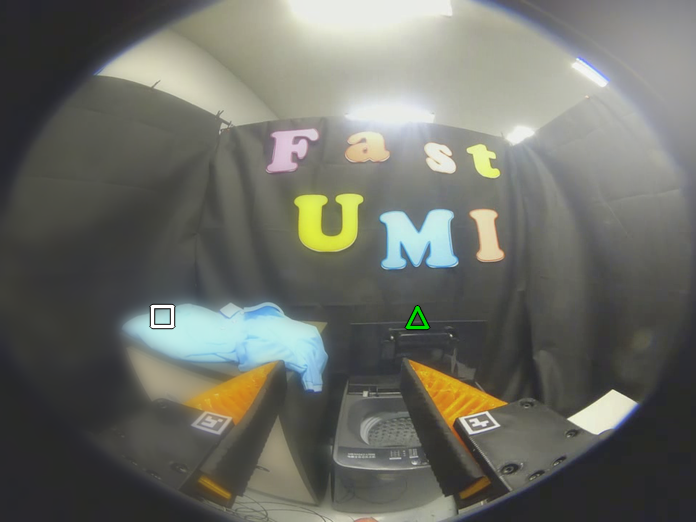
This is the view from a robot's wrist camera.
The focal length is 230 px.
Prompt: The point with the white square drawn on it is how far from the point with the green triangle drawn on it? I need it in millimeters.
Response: 986

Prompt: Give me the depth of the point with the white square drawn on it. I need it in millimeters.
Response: 357

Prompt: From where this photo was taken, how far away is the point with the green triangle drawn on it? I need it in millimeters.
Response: 1019

